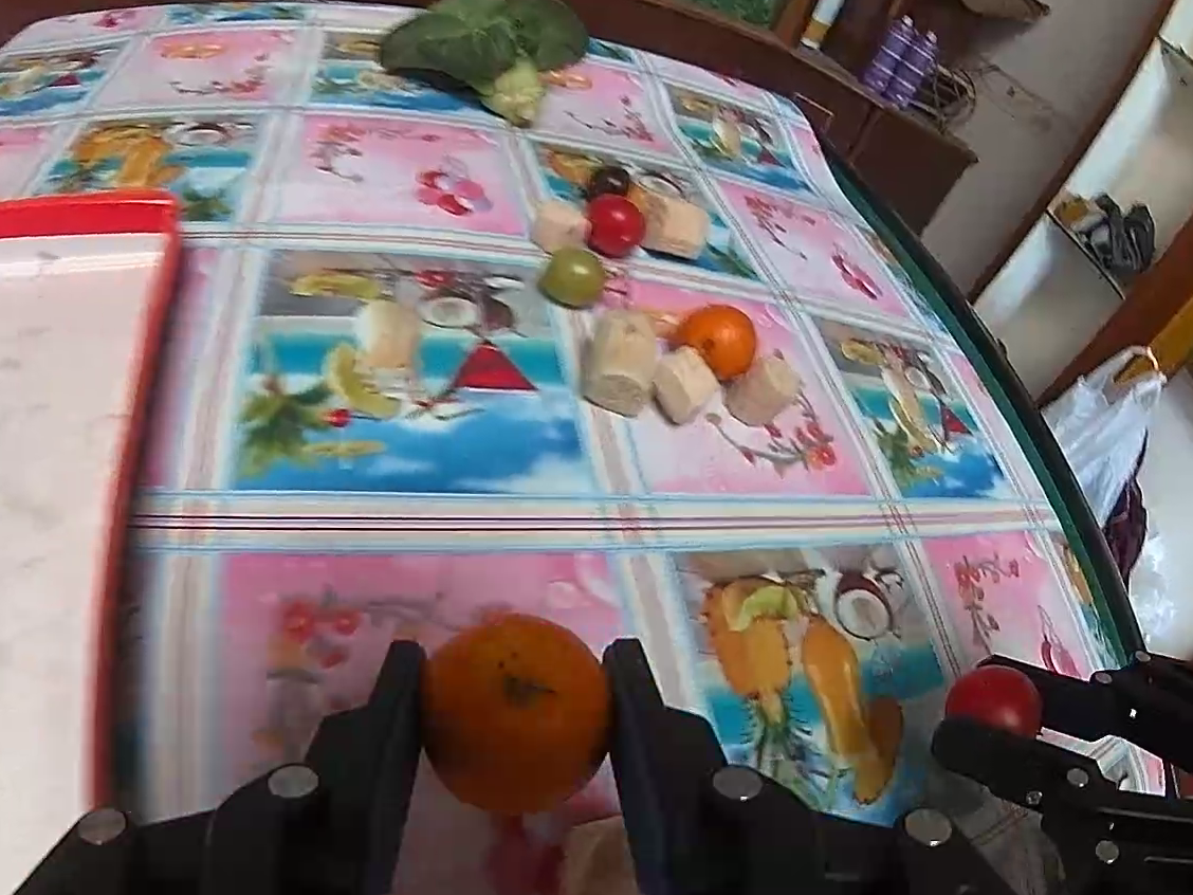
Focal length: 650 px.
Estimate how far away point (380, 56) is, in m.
0.37
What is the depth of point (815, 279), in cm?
37.2
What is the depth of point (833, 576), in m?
0.23
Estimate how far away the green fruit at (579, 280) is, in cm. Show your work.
Real size: about 2.8 cm
Edge pixels: (544, 263), (602, 292)
Size in the image = sqrt((602 - 544)^2 + (292 - 263)^2) = 65 px
Distance from the camera = focal length * real size / size in the image = 650 * 2.8 / 65 = 28.0 cm
